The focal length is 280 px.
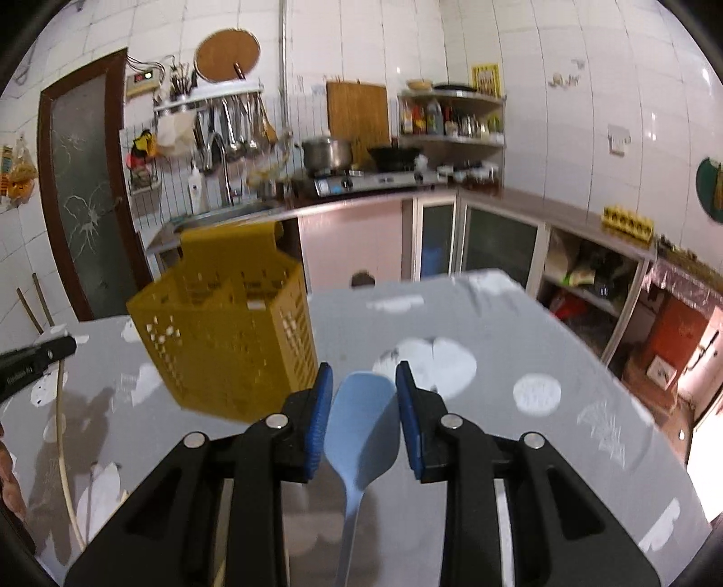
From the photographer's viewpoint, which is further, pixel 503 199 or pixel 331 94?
pixel 331 94

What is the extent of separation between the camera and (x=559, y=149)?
1211 mm

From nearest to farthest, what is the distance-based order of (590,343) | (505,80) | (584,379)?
(584,379), (590,343), (505,80)

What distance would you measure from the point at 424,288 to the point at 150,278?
1.557m

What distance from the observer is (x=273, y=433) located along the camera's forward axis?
6.7 centimetres

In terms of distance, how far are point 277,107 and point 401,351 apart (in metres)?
1.534

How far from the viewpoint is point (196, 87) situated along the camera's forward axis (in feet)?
3.053

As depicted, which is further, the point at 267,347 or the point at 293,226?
the point at 293,226

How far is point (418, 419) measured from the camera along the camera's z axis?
76 mm

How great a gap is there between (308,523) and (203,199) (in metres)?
1.489

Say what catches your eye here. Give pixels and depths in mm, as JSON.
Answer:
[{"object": "blue spatula", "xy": [364, 420], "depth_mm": 104}]

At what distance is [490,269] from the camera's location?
1406 mm

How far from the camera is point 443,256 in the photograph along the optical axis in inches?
61.78

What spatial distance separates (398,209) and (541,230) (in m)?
0.705

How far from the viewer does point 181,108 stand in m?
0.911

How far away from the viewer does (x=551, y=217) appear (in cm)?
97.7

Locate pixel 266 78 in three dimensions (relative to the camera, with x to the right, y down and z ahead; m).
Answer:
(-0.531, -1.206, 1.119)

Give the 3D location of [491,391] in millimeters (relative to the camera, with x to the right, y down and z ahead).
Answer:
(129, 95, 246)
